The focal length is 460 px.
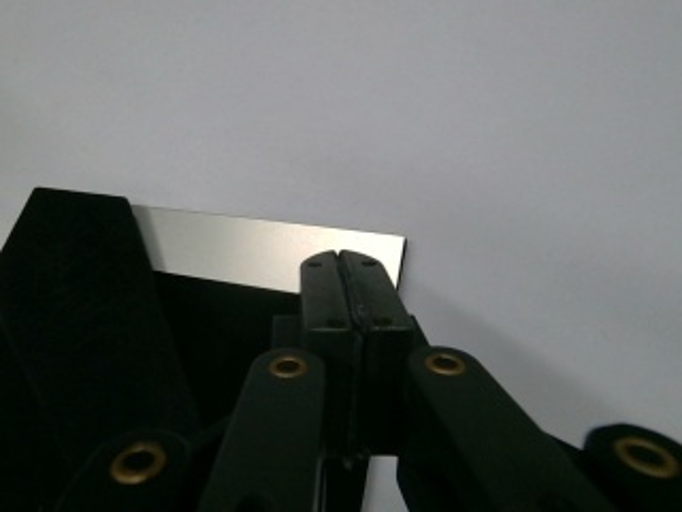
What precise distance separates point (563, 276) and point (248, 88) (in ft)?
0.529

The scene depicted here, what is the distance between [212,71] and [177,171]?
6.3cm

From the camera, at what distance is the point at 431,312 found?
0.539 ft

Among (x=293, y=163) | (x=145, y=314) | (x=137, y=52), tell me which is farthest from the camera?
(x=137, y=52)

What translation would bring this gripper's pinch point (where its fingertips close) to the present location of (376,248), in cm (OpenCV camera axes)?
(1.5, -0.9, 6.3)

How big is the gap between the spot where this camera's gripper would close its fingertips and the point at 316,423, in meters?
0.057

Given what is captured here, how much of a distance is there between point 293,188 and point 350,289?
109mm

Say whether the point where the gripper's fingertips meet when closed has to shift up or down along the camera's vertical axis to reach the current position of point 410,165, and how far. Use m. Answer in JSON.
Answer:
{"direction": "up", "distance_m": 0.044}

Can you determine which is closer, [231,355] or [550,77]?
[231,355]

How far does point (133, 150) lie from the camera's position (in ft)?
0.701

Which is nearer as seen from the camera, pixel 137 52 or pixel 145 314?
pixel 145 314

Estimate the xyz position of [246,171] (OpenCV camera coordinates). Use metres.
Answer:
(-0.042, -0.037, 0.200)

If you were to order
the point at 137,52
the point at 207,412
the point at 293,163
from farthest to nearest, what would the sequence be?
1. the point at 137,52
2. the point at 293,163
3. the point at 207,412

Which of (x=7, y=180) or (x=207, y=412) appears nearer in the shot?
(x=207, y=412)

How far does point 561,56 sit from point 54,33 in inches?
11.01

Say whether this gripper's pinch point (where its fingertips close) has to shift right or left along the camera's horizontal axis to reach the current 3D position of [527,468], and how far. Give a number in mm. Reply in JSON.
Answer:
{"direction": "right", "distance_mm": 22}

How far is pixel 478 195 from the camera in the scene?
0.603ft

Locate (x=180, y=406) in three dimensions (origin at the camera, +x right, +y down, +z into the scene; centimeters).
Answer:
(-5.4, 5.1, 15.1)

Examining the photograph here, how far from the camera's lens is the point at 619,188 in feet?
0.589

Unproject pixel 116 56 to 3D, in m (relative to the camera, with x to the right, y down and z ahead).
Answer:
(-0.126, -0.112, 0.247)

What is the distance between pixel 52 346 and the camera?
166 mm

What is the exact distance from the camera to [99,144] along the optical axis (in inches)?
8.61

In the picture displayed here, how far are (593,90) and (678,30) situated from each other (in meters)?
0.049

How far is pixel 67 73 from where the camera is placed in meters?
0.246

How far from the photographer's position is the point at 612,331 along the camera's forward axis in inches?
6.16

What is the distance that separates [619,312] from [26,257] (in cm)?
22.6

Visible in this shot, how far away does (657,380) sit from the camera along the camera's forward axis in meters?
0.149
